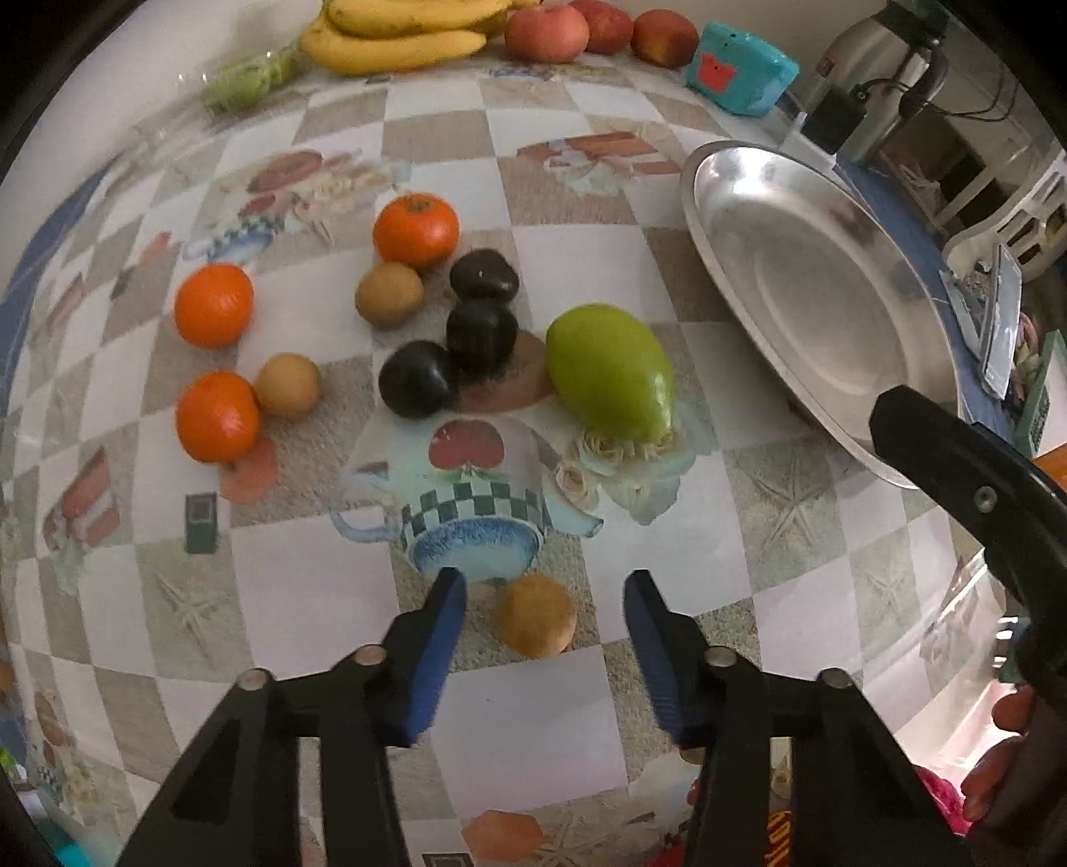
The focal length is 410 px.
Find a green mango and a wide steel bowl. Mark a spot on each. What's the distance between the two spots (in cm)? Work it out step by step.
Green mango: at (609, 368), depth ~ 12.5 cm
Wide steel bowl: at (831, 302), depth ~ 19.2 cm
Gap across the image ~ 17.6 cm
Depth gap = 19.2 - 12.5 = 6.7 cm
Straight-line distance = sqrt(gap across the image**2 + depth gap**2) = sqrt(17.6**2 + 6.7**2) = 18.8 cm
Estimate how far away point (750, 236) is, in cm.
19.0
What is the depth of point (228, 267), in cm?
12.1
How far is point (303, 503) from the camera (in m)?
0.130
